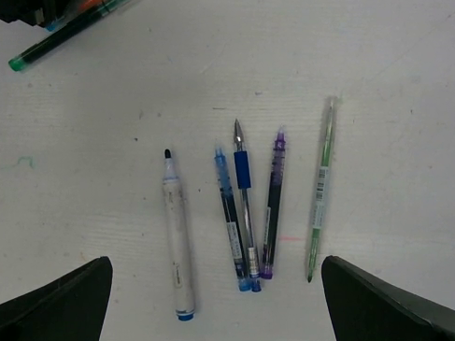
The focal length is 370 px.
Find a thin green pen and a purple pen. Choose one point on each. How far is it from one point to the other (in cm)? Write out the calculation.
Thin green pen: pixel (322, 178), depth ≈ 28.1 cm
Purple pen: pixel (275, 188), depth ≈ 28.5 cm
Difference in the image plane ≈ 3.7 cm
Depth difference = 28.5 − 28.1 = 0.4 cm
Distance = √(difference in the image plane² + depth difference²) = √(3.7² + 0.4²) = 3.7 cm
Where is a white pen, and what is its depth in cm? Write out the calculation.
Location: (171, 183)
Edges: (169, 150), (186, 320)
Size in the image = √((186 − 169)² + (320 − 150)²) = 171 px
Real size ≈ 13.8 cm
Depth = focal length × real size ÷ size in the image = 370 × 13.8 ÷ 171 = 29.9 cm
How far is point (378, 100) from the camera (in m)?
0.28
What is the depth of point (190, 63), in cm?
28.8
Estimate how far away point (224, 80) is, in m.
0.29
